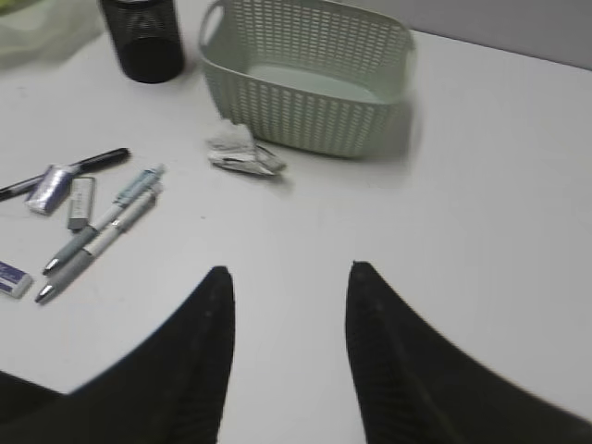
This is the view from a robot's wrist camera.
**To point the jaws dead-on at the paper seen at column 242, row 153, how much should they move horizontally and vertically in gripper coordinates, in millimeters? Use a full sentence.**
The sideways and vertical offset from the gripper's axis to the paper seen at column 242, row 153 is 44 millimeters left and 67 millimeters down.

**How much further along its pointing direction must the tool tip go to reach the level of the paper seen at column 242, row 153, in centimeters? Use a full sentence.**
Only counting the approach direction, the paper seen at column 242, row 153 is forward of the fingertip plane by 33.4 centimeters.

